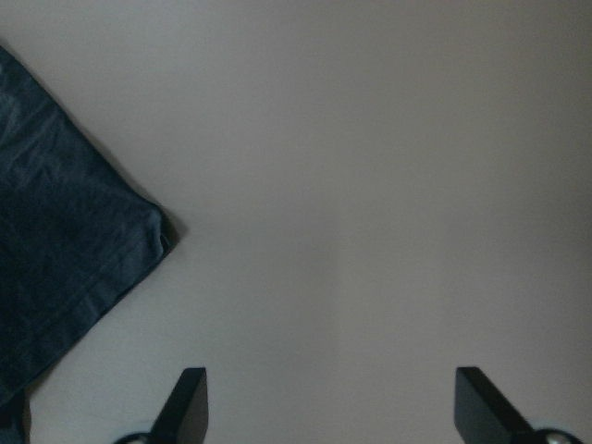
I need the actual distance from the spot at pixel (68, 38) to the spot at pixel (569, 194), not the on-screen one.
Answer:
41.9cm.
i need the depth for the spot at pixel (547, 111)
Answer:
27.3cm.
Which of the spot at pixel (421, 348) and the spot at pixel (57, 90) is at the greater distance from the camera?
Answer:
The spot at pixel (57, 90).
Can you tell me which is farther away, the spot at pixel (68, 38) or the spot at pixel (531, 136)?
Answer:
The spot at pixel (68, 38).
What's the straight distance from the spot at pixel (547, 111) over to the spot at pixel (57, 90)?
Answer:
38.0cm.
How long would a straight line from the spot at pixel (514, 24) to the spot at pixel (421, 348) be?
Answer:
22.8cm.
